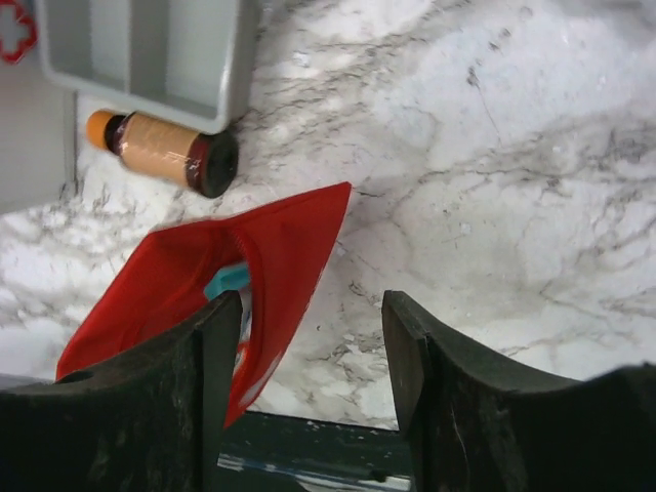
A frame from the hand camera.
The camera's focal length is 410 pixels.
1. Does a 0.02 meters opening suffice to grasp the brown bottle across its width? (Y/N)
N.
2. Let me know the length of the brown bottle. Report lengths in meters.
Around 0.102 meters.
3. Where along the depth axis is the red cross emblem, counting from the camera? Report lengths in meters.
Around 0.254 meters.
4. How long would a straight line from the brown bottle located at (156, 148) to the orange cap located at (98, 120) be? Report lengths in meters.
Around 0.056 meters.
